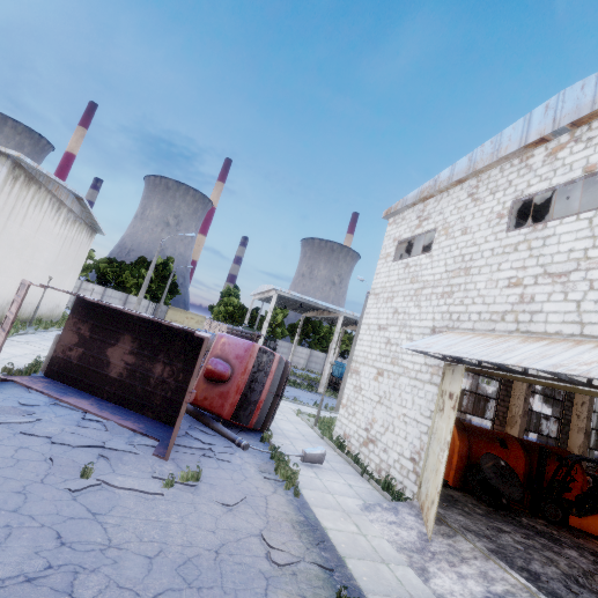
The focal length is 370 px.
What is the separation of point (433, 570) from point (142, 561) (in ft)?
18.6

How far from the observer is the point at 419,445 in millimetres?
11574

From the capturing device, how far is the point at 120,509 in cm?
687

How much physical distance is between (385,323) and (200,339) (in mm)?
7711

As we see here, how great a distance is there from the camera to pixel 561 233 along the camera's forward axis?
29.1 feet

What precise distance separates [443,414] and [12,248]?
72.0ft

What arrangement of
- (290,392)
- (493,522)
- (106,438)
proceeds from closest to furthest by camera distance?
(106,438) → (493,522) → (290,392)

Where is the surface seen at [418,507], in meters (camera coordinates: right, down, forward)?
(3.29, 5.68, 10.54)

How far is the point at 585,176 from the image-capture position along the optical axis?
867cm

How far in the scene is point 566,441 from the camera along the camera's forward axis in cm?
2068

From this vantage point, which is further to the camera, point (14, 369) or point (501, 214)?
point (14, 369)

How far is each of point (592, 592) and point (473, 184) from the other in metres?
11.3

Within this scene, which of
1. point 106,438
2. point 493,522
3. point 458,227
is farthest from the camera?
point 458,227

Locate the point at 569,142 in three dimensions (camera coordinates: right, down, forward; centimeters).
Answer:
(715, -413, 935)

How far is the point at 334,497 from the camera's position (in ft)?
34.2

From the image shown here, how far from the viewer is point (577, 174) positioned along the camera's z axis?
29.1 feet

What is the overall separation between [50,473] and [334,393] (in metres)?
31.6

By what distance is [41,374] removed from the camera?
45.6 ft

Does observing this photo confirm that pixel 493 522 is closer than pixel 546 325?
No

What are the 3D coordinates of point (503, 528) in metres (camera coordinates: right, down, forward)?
(5.71, 6.33, 10.66)

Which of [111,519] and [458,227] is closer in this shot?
[111,519]

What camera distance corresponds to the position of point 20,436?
8.50 meters

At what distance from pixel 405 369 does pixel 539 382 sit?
5.32m
